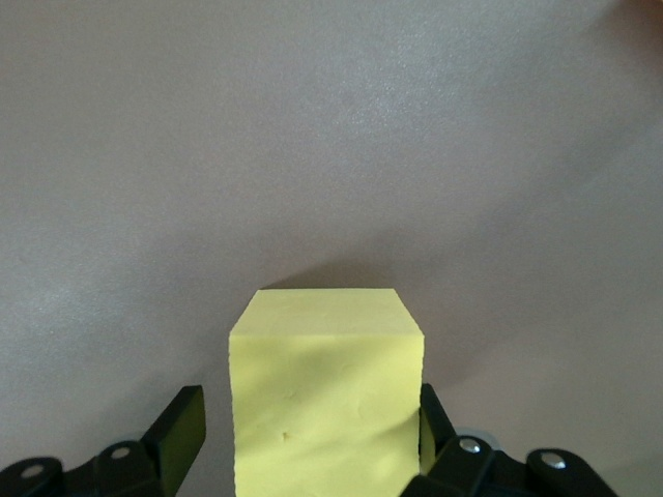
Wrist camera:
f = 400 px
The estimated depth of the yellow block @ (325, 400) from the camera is 13 cm.
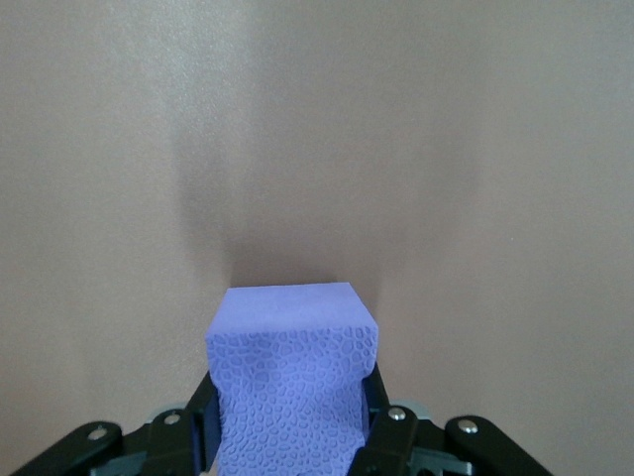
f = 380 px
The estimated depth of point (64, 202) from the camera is 18 cm.
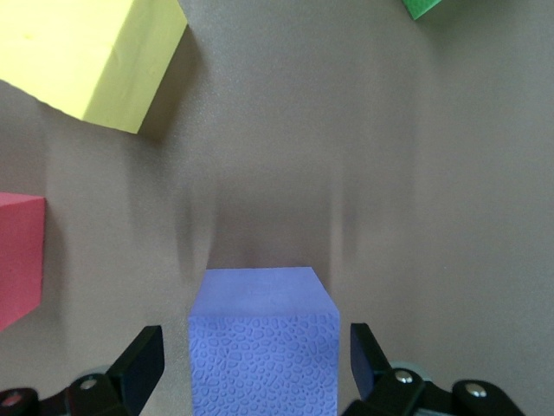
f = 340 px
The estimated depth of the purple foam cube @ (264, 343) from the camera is 13 cm.
